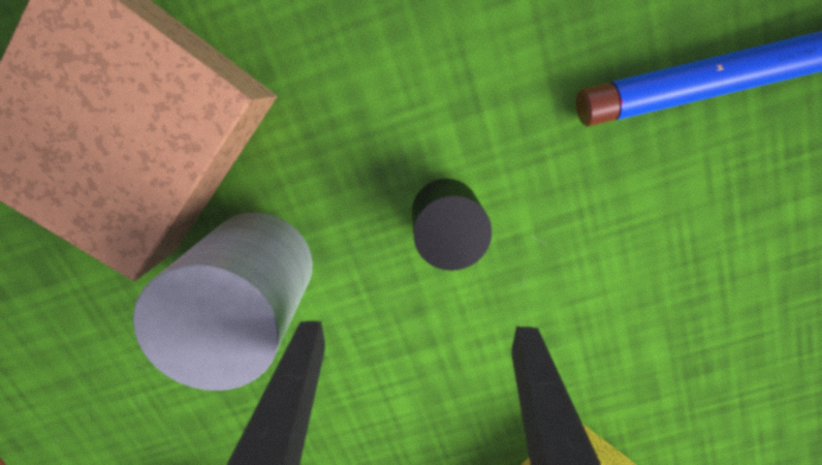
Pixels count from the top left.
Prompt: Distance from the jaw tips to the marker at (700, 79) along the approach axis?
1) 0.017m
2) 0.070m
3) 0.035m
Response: 2) 0.070m

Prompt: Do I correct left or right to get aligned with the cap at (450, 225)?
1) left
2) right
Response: 2) right

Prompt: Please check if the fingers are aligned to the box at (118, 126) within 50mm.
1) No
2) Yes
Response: 1) No

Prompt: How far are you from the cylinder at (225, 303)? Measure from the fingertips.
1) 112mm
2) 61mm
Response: 2) 61mm

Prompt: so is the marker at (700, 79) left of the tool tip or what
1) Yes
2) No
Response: 2) No

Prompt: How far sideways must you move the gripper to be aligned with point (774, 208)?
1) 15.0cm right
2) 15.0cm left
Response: 1) 15.0cm right

